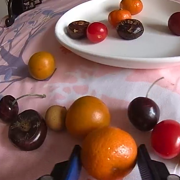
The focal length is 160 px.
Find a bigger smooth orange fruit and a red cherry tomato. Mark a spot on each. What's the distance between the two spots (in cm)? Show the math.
Bigger smooth orange fruit: at (87, 116), depth ≈ 12.1 cm
Red cherry tomato: at (168, 139), depth ≈ 10.8 cm
Offset across the image ≈ 6.1 cm
Depth offset = 12.1 - 10.8 = 1.3 cm
Distance = √(offset across the image² + depth offset²) = √(6.1² + 1.3²) = 6.2 cm
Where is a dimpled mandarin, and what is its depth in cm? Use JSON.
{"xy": [109, 153], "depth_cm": 9.8}
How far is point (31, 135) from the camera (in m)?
0.125
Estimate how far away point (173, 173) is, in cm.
11.6
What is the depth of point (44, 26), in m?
0.285
